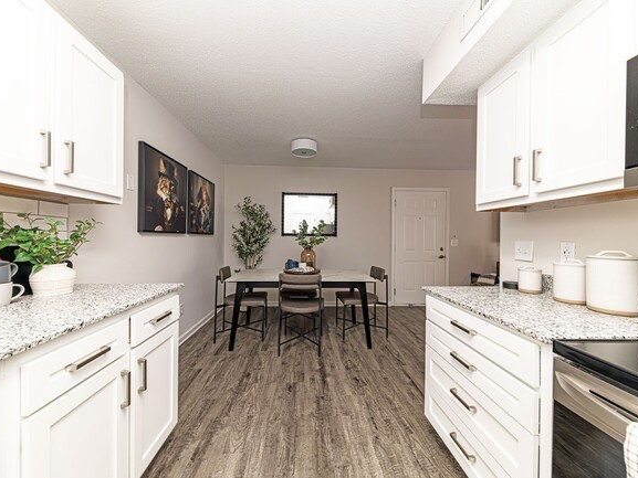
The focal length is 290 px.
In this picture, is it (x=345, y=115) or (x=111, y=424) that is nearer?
(x=111, y=424)

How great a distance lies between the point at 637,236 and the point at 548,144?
52cm

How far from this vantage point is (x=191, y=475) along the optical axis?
1.41 m

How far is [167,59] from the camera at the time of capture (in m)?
2.00

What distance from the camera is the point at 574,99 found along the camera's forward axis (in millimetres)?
1185

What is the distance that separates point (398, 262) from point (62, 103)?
15.7 ft

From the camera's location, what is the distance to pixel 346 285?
10.3 feet

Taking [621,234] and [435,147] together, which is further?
[435,147]

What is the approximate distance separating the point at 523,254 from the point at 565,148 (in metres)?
0.82

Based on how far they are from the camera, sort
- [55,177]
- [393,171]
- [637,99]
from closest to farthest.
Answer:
1. [637,99]
2. [55,177]
3. [393,171]

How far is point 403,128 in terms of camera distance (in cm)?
326

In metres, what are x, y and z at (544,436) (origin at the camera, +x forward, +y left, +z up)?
(0.93, -0.72, -0.63)

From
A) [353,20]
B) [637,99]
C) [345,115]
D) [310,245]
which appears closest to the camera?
[637,99]

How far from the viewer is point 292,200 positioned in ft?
16.3

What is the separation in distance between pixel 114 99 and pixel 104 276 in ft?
3.75

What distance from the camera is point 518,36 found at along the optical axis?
1356 mm

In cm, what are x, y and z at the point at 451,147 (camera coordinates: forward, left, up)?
(393, -180, 125)

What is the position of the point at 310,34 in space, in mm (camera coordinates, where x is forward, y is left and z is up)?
(1739, 56, 1241)

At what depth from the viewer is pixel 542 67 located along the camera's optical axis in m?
1.33

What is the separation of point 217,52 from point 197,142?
74.9 inches

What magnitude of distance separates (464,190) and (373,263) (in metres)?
2.13

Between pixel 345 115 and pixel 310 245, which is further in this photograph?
pixel 310 245

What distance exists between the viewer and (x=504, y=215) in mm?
2058
